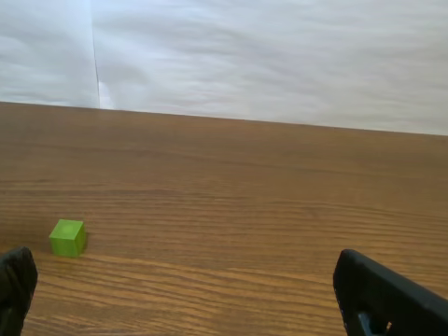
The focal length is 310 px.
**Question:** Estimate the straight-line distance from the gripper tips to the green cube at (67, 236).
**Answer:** 235 mm

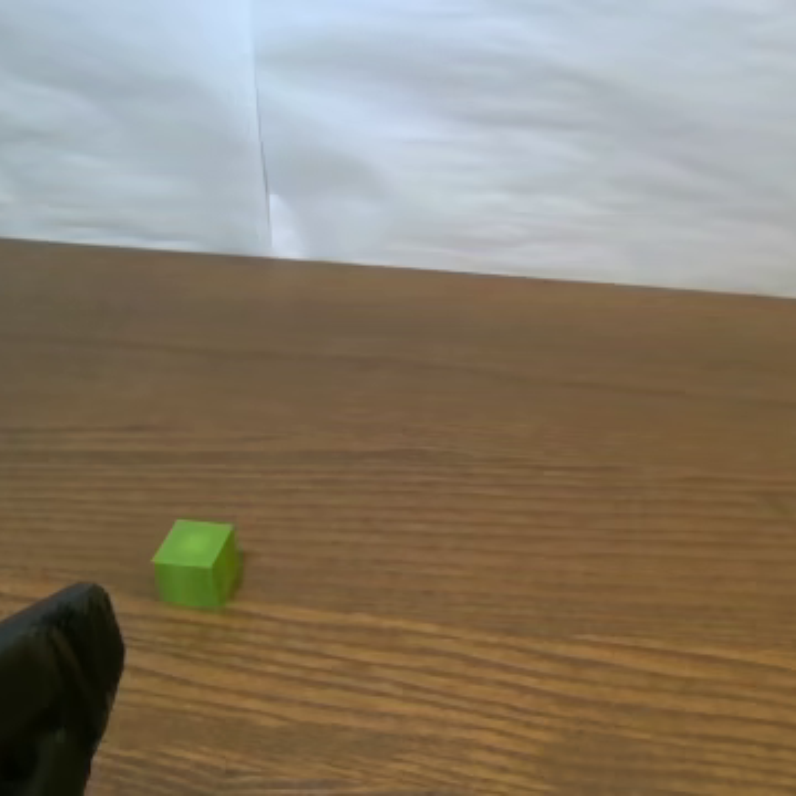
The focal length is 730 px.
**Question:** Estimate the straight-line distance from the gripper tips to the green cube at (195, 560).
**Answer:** 235 mm

